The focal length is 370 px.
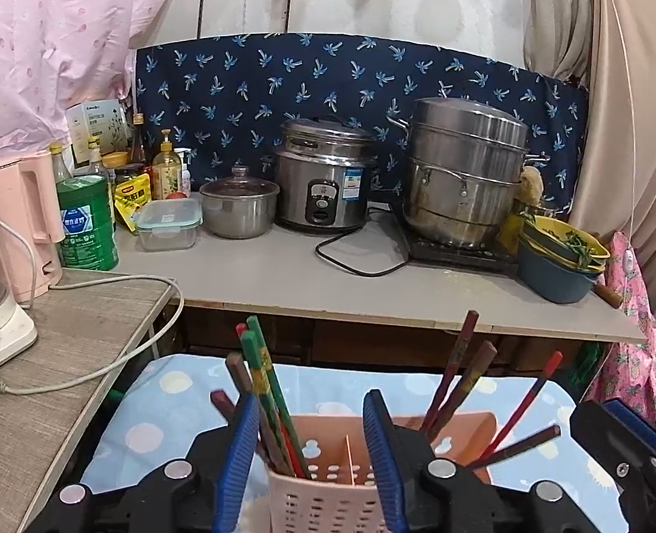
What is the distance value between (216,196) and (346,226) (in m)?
0.316

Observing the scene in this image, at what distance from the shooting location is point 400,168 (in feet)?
3.568

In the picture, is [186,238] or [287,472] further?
[186,238]

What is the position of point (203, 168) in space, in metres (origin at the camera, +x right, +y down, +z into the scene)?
(-0.401, -0.330, 1.123)

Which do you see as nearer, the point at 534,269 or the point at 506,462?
the point at 506,462

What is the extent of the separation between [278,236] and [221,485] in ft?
2.633

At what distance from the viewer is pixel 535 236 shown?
2.349 ft

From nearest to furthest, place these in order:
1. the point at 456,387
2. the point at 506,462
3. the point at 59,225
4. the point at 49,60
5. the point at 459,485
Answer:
the point at 459,485 → the point at 456,387 → the point at 506,462 → the point at 59,225 → the point at 49,60

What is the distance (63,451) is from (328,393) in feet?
1.112

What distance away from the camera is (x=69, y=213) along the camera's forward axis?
532mm

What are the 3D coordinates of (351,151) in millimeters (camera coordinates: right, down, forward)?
(55, -266, 817)

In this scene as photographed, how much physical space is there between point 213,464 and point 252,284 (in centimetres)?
58.0

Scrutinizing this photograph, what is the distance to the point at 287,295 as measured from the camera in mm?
621

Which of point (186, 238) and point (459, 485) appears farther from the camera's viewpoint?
point (186, 238)

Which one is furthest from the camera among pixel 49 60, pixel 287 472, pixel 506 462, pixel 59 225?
pixel 49 60

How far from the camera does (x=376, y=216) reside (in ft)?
3.555

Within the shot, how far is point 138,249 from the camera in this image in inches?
28.77

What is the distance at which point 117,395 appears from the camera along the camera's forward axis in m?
0.433

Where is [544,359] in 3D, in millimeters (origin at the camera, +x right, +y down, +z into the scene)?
(548, 218, 780)

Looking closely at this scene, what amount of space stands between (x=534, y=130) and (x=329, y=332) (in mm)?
893

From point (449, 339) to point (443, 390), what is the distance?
20.57 inches

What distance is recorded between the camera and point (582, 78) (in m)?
0.884

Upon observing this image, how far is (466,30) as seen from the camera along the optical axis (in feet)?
3.159
